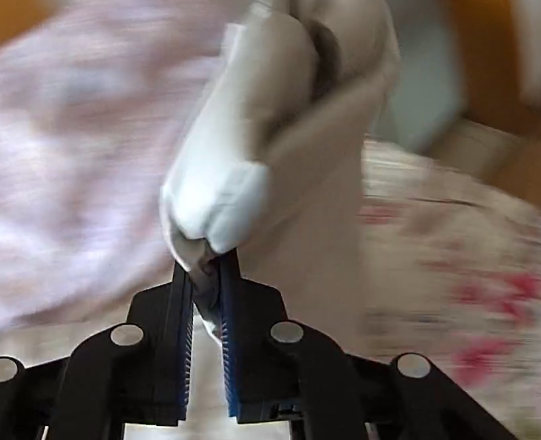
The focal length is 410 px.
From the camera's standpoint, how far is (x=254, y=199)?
0.102 meters

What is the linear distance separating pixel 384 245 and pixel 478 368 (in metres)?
0.155

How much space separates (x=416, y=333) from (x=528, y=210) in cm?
15.6

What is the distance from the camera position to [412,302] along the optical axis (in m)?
0.321

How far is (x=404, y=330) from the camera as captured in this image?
12.02 inches

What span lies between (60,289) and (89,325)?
3.20 inches

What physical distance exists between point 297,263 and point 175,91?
365 millimetres

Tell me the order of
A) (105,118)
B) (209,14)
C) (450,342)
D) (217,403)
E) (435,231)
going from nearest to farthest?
1. (450,342)
2. (217,403)
3. (435,231)
4. (105,118)
5. (209,14)

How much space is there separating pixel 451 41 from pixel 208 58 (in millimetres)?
1179

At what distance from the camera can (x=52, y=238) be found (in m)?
0.424

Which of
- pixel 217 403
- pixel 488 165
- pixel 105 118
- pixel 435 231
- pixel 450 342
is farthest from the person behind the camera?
pixel 488 165

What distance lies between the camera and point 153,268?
1.499 feet

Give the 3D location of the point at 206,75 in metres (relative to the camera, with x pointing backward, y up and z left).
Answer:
(-0.466, 0.173, 0.076)

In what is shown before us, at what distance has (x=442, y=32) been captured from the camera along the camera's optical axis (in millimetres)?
1235

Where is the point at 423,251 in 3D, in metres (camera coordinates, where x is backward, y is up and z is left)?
(-0.353, -0.032, -0.140)

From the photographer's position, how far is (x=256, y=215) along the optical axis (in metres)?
0.107

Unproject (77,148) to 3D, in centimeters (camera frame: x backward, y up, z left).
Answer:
(-40.4, 7.4, 20.9)

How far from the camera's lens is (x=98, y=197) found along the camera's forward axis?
42.2cm

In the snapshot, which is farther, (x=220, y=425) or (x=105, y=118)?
(x=105, y=118)

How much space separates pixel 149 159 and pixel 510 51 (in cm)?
133.5

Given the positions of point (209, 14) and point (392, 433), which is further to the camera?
point (209, 14)

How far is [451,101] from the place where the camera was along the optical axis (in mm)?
1389

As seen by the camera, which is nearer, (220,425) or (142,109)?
(220,425)
